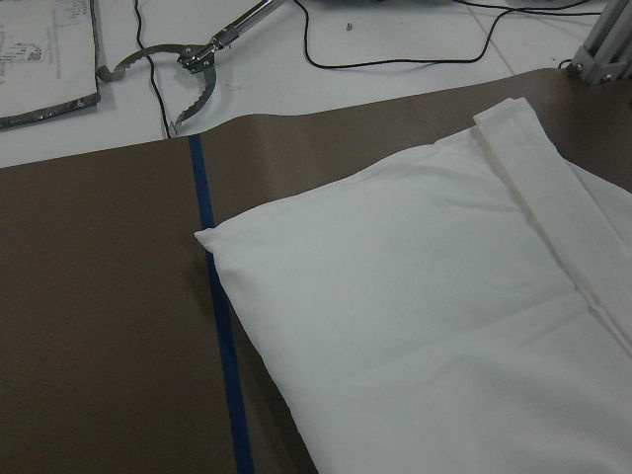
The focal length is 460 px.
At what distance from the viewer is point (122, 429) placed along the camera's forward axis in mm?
282

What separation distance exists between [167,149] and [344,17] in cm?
39.3

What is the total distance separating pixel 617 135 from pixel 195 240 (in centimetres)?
37.7

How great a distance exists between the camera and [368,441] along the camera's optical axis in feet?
0.914

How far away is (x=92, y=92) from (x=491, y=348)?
1.753 ft

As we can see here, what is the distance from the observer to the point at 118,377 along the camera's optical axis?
298 millimetres

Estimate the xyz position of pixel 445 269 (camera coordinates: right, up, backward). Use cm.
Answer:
(9.5, -2.2, -33.9)

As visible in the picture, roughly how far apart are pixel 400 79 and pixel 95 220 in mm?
416

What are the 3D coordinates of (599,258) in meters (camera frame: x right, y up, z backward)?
(0.213, -0.014, -0.344)

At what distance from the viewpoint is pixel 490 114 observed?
39.0 centimetres

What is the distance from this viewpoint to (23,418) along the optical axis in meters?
0.284

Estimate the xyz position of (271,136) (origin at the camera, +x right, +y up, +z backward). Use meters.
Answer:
(-0.040, 0.090, -0.401)

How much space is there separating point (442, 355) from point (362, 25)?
1.678ft

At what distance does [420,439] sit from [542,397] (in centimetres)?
8.5

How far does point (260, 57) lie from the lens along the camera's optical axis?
611 mm

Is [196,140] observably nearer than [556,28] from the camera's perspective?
Yes

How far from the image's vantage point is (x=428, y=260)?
342 millimetres

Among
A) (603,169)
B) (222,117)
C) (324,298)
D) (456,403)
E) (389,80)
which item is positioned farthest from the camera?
(389,80)

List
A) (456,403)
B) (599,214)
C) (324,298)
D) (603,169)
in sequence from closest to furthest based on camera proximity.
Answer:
(456,403) → (324,298) → (599,214) → (603,169)

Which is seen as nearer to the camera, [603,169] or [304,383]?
[304,383]

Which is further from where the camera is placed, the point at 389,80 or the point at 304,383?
the point at 389,80

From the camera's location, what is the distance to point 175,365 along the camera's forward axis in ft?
0.990

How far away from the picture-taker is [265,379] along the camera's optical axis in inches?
11.72
